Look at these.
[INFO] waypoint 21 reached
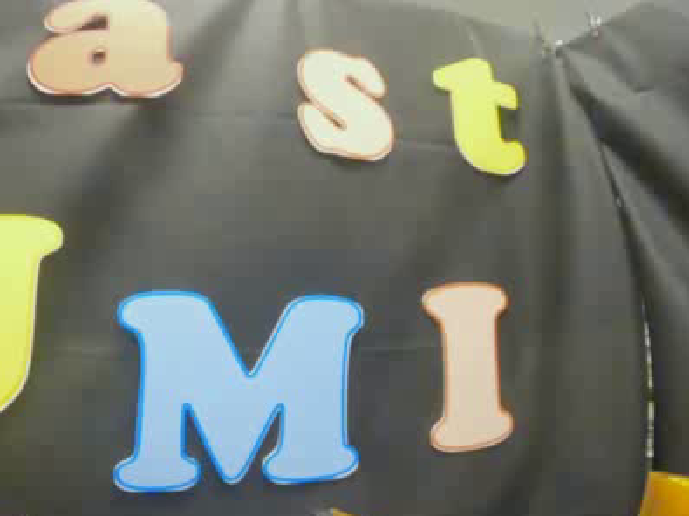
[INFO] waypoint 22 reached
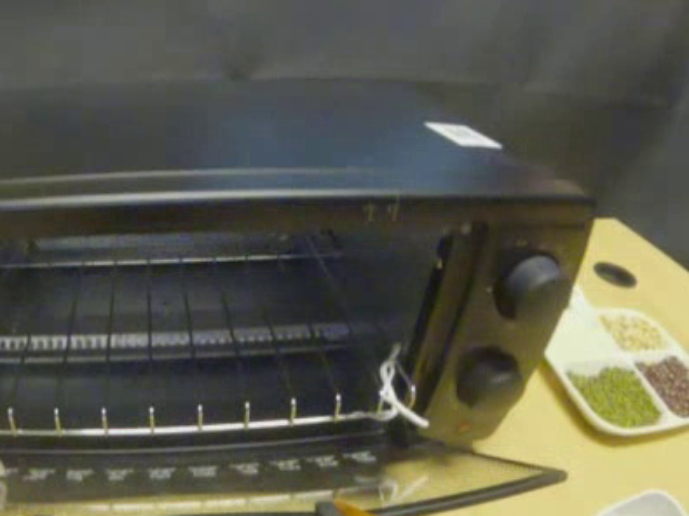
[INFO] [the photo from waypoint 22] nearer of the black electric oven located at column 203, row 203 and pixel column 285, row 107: the black electric oven located at column 203, row 203
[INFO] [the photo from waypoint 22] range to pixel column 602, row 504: 12.7 in
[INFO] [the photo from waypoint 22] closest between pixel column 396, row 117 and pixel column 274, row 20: pixel column 396, row 117
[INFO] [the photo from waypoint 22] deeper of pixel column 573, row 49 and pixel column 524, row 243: pixel column 573, row 49
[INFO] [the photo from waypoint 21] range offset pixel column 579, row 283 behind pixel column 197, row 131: 6.7 in
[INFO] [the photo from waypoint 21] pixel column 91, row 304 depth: 27.3 in
